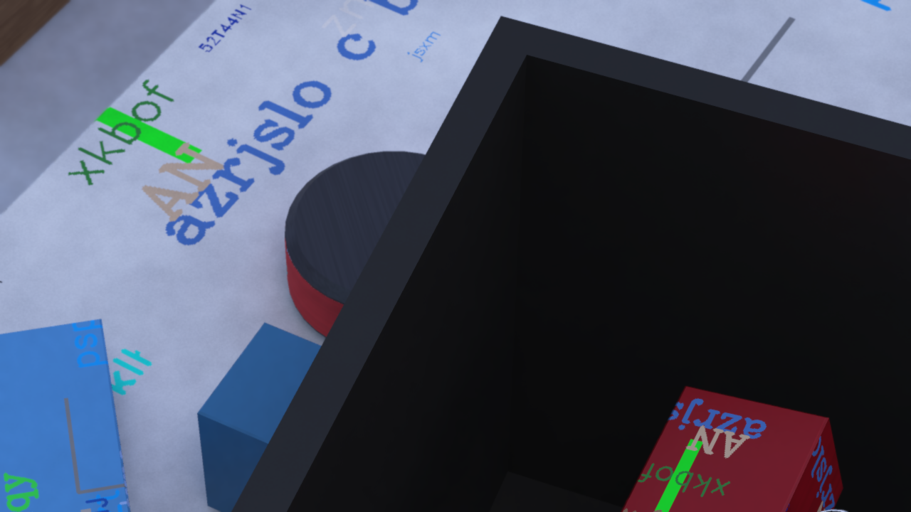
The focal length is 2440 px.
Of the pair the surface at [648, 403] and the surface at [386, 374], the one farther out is the surface at [648, 403].
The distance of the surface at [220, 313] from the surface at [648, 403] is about 7.8 inches.
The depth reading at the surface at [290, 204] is 39.8 inches.
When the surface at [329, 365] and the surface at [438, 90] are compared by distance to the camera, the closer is the surface at [329, 365].
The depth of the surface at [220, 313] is 38.2 inches.
